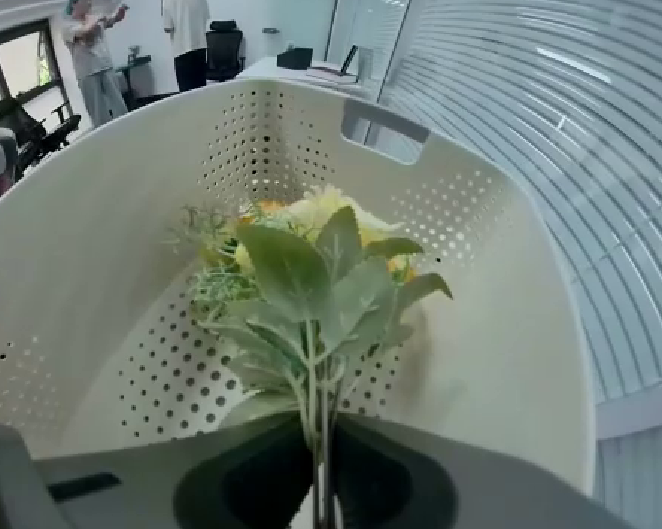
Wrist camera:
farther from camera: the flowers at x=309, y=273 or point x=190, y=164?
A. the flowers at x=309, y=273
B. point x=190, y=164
B.
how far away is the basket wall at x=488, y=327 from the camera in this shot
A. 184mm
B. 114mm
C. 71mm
B.
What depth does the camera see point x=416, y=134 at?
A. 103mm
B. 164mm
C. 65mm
B.
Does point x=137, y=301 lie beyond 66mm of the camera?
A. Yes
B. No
A.
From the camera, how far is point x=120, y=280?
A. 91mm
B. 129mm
B.
